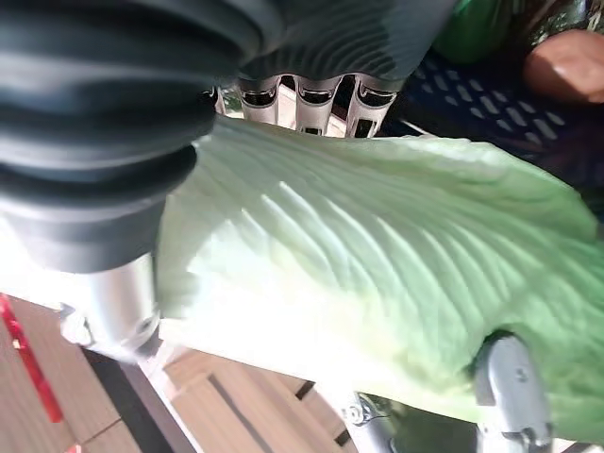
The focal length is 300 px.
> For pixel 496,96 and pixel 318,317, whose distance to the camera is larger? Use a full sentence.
Depth comparison of pixel 496,96 and pixel 318,317: the farther is pixel 496,96.
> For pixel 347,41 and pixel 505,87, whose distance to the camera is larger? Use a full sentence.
Depth comparison of pixel 347,41 and pixel 505,87: the farther is pixel 505,87.
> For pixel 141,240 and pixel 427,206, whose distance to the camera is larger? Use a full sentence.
Depth comparison of pixel 141,240 and pixel 427,206: the farther is pixel 427,206.
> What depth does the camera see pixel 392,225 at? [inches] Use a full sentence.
Pixel 392,225 sits 3.7in from the camera.
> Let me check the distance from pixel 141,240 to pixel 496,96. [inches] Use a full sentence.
The straight-line distance between pixel 141,240 and pixel 496,96 is 17.0in.
